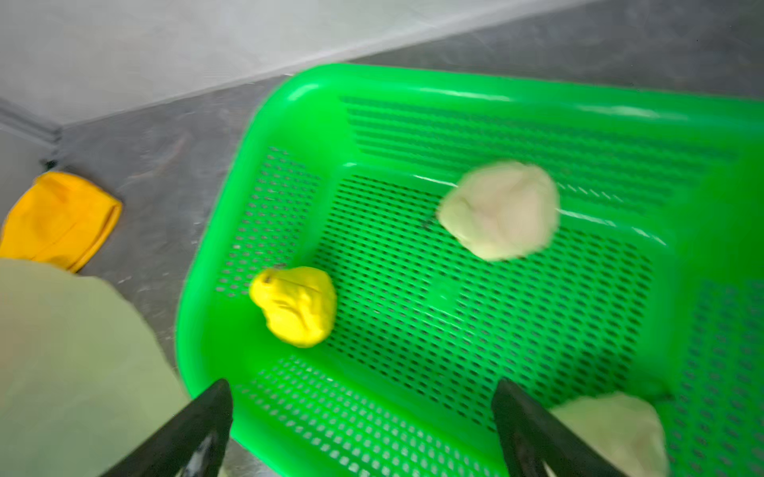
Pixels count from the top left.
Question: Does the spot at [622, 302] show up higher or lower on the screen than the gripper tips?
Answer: higher

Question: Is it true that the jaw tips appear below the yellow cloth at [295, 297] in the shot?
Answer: yes

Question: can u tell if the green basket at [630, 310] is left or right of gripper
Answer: right

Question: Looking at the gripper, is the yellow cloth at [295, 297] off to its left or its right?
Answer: left

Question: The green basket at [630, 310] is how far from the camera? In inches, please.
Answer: 8.0

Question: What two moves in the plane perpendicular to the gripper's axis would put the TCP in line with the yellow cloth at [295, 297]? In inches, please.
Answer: left 2.5 and down 2.2

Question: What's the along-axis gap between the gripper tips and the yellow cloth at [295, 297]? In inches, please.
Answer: 4.8

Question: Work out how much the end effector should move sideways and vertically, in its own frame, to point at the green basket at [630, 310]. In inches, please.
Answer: right 7.8 and down 1.9

